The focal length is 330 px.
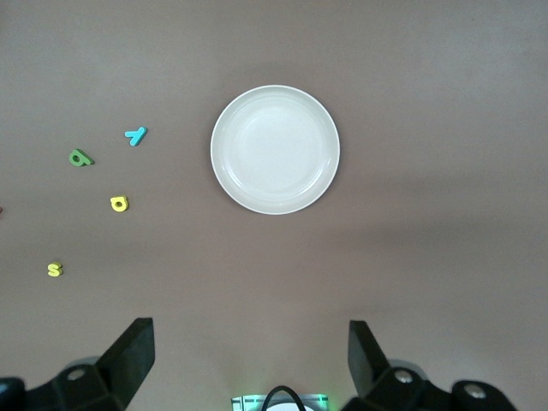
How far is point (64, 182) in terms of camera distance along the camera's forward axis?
549mm

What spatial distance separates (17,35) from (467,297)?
33.55 inches

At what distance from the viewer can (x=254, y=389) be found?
0.666m

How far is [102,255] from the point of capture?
1.923 ft

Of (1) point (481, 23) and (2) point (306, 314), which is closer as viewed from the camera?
(1) point (481, 23)

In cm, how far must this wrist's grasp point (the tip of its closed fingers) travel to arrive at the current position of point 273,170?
39.1

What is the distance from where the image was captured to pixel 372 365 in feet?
0.373

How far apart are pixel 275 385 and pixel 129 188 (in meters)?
0.474

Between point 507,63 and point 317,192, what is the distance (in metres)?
0.343

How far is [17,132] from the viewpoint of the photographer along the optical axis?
1.728 ft

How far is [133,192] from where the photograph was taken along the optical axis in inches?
21.79

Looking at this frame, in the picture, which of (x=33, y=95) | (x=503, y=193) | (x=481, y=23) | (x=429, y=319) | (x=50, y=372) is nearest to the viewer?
(x=481, y=23)

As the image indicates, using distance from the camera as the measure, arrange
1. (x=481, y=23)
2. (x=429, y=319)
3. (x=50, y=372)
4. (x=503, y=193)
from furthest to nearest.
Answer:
(x=50, y=372) > (x=429, y=319) > (x=503, y=193) > (x=481, y=23)

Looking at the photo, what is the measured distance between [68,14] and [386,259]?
0.630 meters

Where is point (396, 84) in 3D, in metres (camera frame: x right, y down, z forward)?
(0.184, -0.187, 0.503)

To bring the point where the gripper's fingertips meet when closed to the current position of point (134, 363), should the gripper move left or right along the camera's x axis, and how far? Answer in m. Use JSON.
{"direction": "left", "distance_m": 0.045}

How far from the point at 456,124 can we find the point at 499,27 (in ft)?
0.473

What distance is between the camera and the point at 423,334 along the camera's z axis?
2.050 feet

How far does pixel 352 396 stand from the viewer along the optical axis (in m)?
0.669

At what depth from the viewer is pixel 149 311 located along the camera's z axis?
61.7cm

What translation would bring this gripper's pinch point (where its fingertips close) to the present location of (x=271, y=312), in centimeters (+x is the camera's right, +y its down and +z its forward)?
(0.1, 13.6, 45.1)

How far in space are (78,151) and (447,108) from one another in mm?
588

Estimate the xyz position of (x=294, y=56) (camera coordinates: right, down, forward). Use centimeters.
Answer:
(2.8, -22.5, 49.3)

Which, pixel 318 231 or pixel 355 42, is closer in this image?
pixel 355 42

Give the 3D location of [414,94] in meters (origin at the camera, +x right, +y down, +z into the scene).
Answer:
(0.213, -0.173, 0.507)

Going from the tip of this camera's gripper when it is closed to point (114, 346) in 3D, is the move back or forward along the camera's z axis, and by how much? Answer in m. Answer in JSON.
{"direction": "back", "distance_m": 0.041}

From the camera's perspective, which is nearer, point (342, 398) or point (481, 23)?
point (481, 23)
